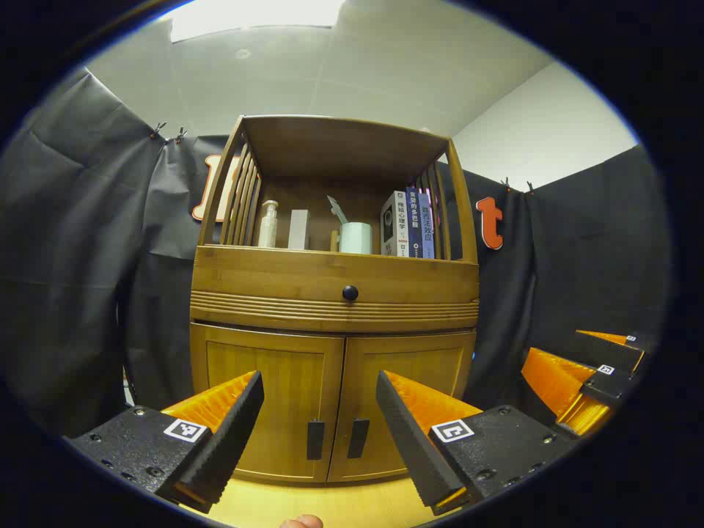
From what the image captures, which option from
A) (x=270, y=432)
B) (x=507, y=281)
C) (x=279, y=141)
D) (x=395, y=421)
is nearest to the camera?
(x=395, y=421)

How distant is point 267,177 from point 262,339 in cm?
66.8

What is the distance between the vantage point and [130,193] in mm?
488

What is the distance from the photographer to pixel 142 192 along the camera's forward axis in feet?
1.807

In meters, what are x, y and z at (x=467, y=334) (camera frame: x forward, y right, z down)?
(0.409, 0.234, 0.154)

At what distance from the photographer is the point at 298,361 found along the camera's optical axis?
35.1 cm

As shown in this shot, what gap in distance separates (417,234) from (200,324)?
556 mm

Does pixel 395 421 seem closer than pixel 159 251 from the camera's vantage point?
Yes

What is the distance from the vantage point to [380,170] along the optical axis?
0.725m

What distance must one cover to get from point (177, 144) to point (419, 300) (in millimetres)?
1140

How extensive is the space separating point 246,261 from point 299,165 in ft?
1.678

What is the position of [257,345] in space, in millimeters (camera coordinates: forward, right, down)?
(341, -151, 152)

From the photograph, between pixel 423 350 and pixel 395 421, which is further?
pixel 423 350

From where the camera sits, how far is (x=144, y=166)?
54.5 cm

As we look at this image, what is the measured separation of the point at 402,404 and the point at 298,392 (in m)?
0.323

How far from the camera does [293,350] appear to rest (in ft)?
1.149

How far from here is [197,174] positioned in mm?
738

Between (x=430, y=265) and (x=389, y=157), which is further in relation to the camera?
(x=389, y=157)

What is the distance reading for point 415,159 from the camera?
2.119 ft

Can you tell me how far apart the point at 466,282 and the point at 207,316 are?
0.472 m

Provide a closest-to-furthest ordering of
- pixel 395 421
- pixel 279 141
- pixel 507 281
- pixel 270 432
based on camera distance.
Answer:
pixel 395 421, pixel 270 432, pixel 279 141, pixel 507 281

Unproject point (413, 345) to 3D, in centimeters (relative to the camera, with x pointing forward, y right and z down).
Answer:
(38.7, 11.3, 16.2)

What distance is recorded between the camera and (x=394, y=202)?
0.652 meters
